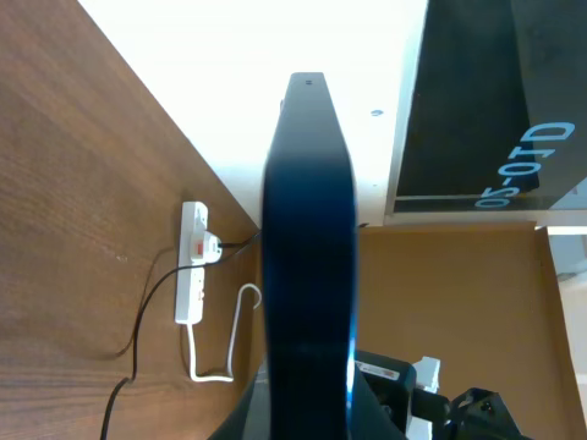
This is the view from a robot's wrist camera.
- farther from lens, the surface at (524, 229) or the surface at (394, 40): surface at (524, 229)
- distant one of the surface at (230, 153), the surface at (566, 281): surface at (566, 281)
- the surface at (423, 176) distance from lens (meters): 0.88
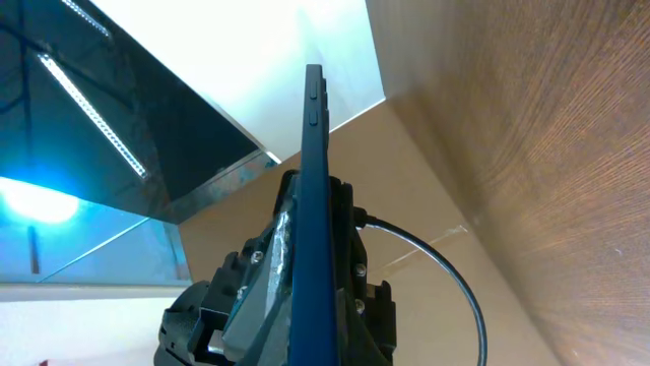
- farther from lens, the surface at (604, 186) or the surface at (489, 218): surface at (489, 218)
- distant one of the surface at (573, 275), the surface at (91, 263): surface at (91, 263)
- the surface at (107, 310) distance from lens (meters): 1.41
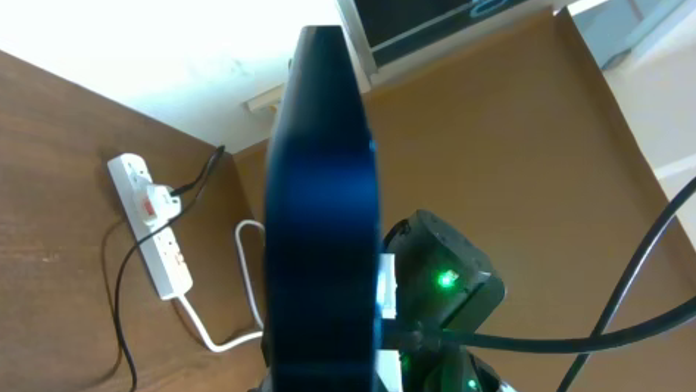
- farther from lens, the surface at (373, 105) or the surface at (339, 180): surface at (373, 105)
- distant one of the surface at (665, 161), the surface at (69, 283): surface at (665, 161)
- the surface at (556, 316) distance from lens (meters): 0.93
